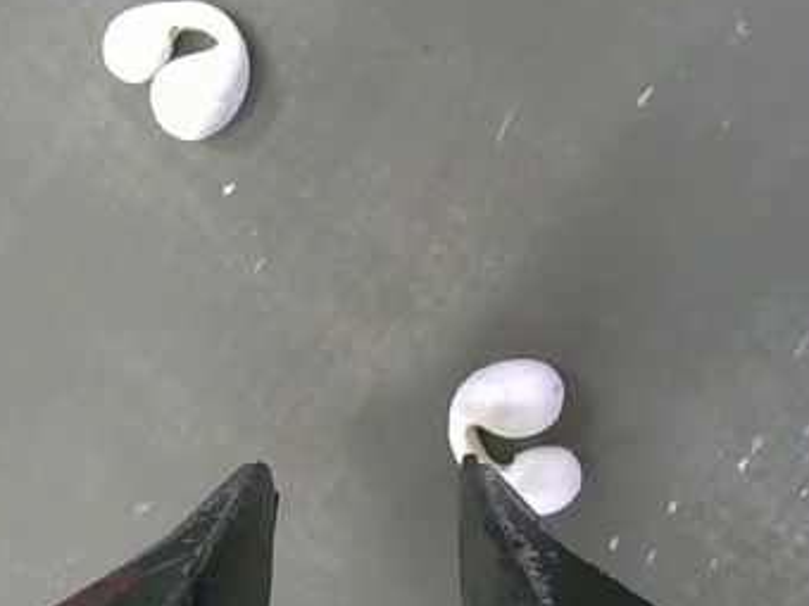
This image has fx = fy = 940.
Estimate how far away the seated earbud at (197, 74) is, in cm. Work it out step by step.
Actual span ≈ 2.7 cm
Edge pixels: (136, 7), (234, 114)
Span in the image = √((234 - 136)² + (114 - 7)²) = 145 px
Distance from the camera = focal length × actual span / span in the image = 940 × 2.7 / 145 = 17.5 cm
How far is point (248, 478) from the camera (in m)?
0.131
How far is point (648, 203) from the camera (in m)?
0.163
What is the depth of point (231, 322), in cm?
18.3
